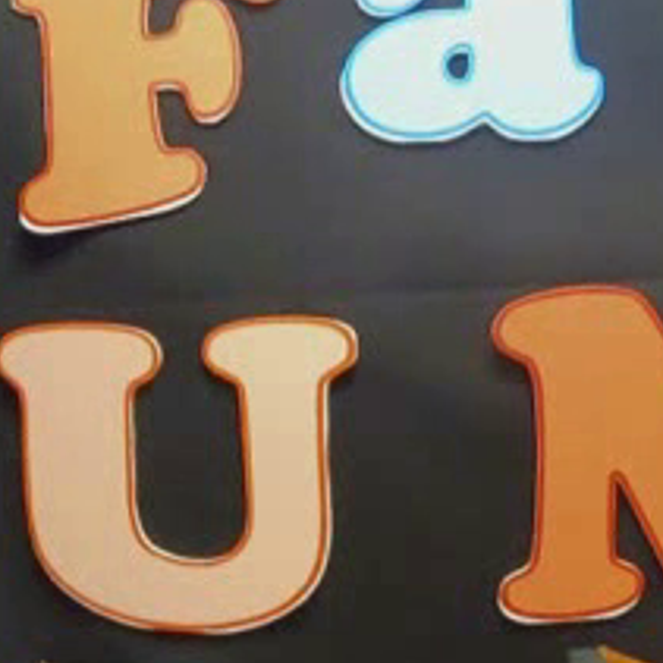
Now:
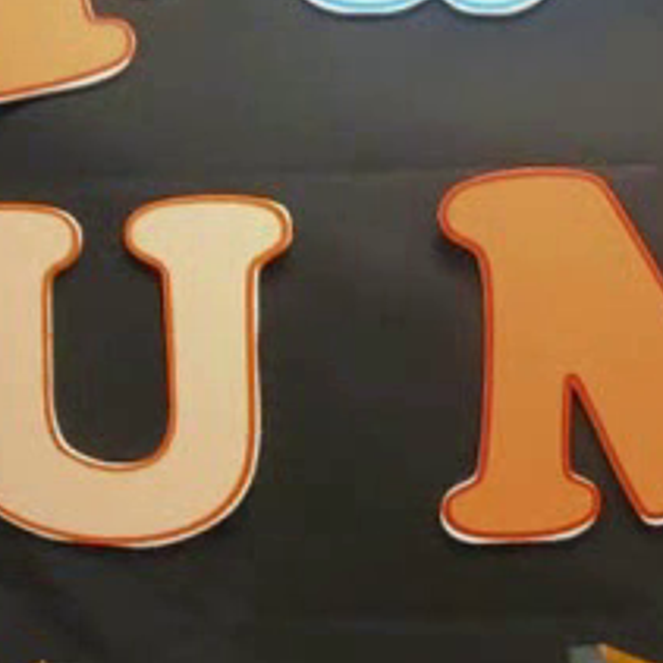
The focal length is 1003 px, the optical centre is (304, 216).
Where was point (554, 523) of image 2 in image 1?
[601, 603]
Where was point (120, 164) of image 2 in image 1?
[196, 287]
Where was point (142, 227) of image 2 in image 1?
[219, 346]
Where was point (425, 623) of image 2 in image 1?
out of view
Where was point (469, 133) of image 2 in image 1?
[517, 252]
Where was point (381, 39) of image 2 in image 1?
[434, 166]
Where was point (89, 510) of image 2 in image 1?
[170, 601]
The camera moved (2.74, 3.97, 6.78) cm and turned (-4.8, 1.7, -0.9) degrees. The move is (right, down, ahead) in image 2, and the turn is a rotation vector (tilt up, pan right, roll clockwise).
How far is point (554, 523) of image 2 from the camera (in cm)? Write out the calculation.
In image 1: (601, 603)
Lens distortion: too large to triangulate
Estimated depth ~ 68.8 cm
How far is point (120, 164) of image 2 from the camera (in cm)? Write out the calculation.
In image 1: (196, 287)
Lens distortion: too large to triangulate
Estimated depth ~ 80.4 cm
